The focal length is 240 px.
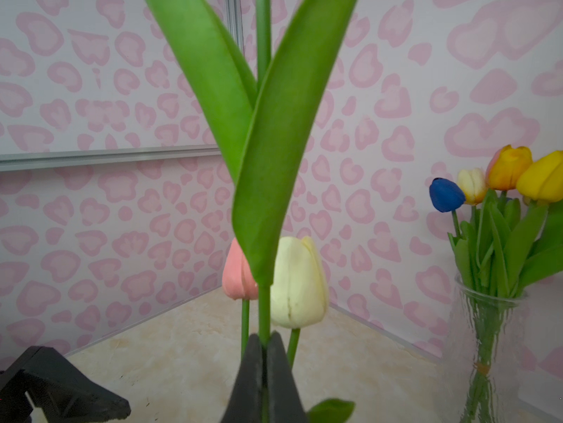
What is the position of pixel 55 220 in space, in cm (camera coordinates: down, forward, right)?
(2.0, 49.4, -51.4)

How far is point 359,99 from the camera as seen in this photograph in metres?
0.506

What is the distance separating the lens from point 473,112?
0.385m

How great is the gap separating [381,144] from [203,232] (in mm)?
553

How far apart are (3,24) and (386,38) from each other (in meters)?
0.726

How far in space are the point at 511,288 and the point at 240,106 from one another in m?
0.356

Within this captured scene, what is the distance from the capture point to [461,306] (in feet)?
1.055

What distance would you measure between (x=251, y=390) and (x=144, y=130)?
68.4 centimetres

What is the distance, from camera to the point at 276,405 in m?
0.061

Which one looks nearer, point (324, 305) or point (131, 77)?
point (324, 305)

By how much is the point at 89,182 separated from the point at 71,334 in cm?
35.4

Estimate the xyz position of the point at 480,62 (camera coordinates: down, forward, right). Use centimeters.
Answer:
(-20.3, 37.1, 28.8)

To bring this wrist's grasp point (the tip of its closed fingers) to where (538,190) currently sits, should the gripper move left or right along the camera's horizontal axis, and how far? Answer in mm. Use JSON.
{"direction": "right", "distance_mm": 249}

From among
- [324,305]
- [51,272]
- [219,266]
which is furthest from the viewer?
[219,266]

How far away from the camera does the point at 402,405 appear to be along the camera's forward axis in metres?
0.375

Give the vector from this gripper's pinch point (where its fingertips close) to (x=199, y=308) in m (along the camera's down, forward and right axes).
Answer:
(0.193, 0.525, -0.213)

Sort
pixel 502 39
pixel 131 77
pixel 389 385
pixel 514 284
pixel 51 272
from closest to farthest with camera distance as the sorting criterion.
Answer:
pixel 514 284 → pixel 502 39 → pixel 389 385 → pixel 51 272 → pixel 131 77

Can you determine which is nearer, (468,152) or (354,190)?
(468,152)

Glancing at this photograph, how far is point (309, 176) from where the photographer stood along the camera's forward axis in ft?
2.074

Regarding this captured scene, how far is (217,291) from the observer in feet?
2.262

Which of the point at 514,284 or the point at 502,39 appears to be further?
the point at 502,39

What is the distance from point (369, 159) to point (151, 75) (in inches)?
22.70

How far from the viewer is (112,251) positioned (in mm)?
578

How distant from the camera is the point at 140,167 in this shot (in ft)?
1.965

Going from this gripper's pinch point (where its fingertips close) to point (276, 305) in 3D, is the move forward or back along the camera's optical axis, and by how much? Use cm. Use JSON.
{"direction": "forward", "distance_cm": 2.2}

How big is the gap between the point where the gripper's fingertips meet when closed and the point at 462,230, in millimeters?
314

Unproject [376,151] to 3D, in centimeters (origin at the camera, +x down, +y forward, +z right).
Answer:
(-11.4, 49.8, 19.1)
